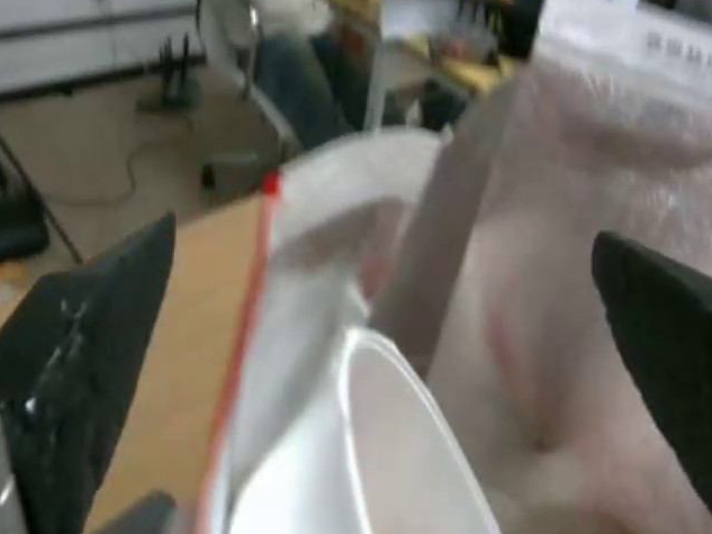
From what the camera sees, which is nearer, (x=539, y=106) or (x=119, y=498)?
(x=539, y=106)

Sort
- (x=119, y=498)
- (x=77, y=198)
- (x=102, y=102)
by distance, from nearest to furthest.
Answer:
(x=119, y=498)
(x=77, y=198)
(x=102, y=102)

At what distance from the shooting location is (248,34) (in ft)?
5.822

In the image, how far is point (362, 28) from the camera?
1.403m

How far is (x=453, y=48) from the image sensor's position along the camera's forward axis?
130.2cm

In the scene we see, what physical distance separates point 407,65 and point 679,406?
1.304 m

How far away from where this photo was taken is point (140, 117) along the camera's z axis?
2.587m

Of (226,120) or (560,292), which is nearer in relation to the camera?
(560,292)

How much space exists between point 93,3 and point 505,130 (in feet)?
8.833

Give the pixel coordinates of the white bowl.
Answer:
[362,494]

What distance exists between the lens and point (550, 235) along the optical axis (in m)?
0.339

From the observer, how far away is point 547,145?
324 millimetres

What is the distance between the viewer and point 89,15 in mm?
2504

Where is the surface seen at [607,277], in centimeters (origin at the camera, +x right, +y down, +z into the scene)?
(5.6, 0.2, 12.3)

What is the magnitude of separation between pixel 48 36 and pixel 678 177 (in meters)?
2.743

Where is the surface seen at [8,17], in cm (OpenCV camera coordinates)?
(-151.1, -81.5, 227.4)

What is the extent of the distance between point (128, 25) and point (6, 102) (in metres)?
0.628

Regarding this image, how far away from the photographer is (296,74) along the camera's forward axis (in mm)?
1639
